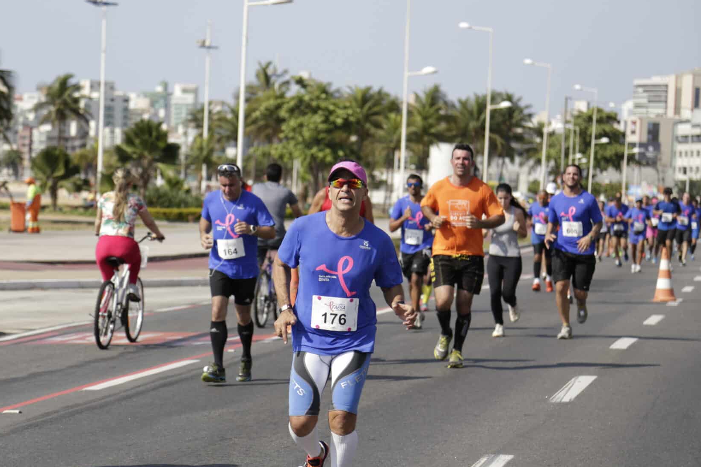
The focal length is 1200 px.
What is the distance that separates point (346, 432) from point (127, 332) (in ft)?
24.8

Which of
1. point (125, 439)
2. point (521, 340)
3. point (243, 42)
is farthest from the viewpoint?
point (243, 42)

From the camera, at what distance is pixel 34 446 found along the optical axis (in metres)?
7.55

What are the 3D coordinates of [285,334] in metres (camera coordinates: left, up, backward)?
(0.32, -0.50, -5.91)

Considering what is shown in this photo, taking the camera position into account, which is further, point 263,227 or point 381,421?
point 263,227

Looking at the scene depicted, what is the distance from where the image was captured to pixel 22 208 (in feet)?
126

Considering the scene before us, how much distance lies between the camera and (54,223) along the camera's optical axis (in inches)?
1803

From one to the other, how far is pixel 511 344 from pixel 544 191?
29.9ft

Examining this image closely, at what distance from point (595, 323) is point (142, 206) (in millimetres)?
7139

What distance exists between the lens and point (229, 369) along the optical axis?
11.2 m

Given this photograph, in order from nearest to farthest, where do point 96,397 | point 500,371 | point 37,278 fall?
1. point 96,397
2. point 500,371
3. point 37,278

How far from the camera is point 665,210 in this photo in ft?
96.3

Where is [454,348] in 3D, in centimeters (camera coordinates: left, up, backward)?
(-99, -110, -1150)

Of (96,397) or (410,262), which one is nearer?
(96,397)

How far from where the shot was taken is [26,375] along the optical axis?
10720 millimetres

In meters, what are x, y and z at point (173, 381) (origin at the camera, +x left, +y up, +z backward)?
(1.53, -1.28, -10.36)

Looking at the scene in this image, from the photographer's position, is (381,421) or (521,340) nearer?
(381,421)

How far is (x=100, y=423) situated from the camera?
8396mm

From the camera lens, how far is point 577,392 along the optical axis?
10124mm

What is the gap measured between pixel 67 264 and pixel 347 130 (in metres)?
53.2

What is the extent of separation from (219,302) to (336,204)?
4.43 m

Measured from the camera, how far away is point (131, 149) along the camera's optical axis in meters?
55.6

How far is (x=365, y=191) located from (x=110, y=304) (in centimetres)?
698
